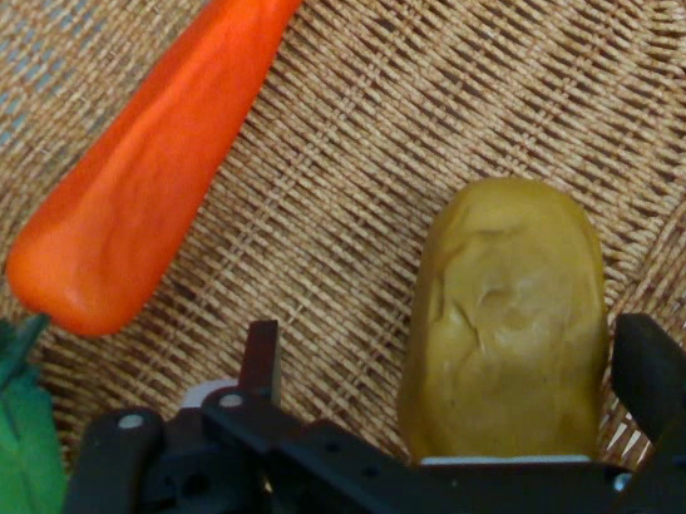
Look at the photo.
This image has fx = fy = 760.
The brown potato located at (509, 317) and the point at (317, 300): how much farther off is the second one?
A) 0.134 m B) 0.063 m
B

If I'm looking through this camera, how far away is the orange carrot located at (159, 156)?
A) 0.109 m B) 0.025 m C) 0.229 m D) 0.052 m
C

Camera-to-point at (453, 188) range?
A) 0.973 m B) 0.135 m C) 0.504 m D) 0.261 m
D

